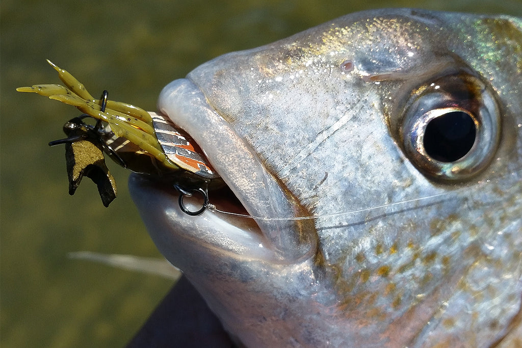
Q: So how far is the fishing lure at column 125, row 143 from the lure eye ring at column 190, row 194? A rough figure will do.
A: The straight-line distance between the fishing lure at column 125, row 143 and the lure eye ring at column 190, row 194 is 17 mm.
